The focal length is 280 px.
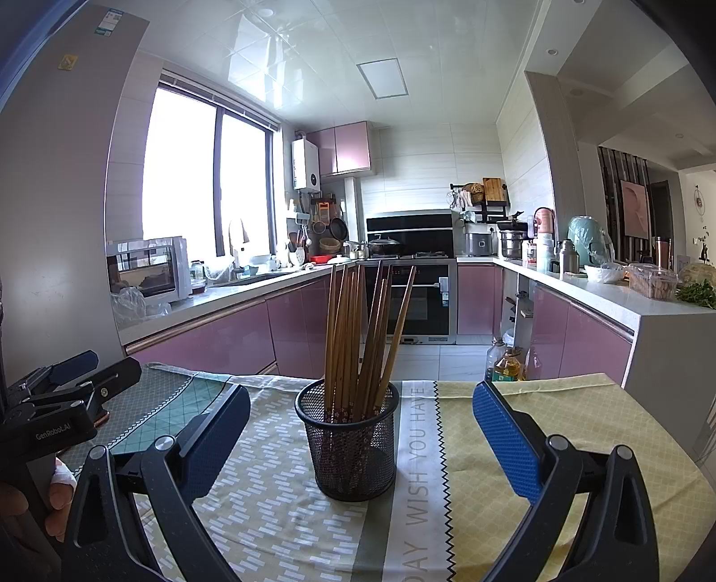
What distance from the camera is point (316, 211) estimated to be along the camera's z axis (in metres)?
2.751

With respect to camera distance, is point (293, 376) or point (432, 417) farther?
point (293, 376)

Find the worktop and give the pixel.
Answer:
[648,452]

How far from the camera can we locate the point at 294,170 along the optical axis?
2.365 meters

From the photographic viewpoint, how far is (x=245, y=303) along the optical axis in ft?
3.502

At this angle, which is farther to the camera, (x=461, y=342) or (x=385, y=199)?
(x=385, y=199)

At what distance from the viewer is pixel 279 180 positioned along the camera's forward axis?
227.9cm

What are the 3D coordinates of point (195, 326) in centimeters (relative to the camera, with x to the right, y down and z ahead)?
(-54.2, 5.6, 79.7)

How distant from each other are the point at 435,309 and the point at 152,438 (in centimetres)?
233.1

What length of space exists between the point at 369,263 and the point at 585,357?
2.007 meters

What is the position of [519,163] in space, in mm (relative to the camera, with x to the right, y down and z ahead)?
(1387, -1266, 1838)

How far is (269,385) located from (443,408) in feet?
0.886

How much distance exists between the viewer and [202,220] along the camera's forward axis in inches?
61.62

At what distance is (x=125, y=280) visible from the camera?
2.187 ft

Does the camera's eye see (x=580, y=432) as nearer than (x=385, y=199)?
Yes

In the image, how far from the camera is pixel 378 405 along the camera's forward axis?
23.8 cm

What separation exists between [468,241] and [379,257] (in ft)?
2.813

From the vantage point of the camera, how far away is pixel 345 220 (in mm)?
2938
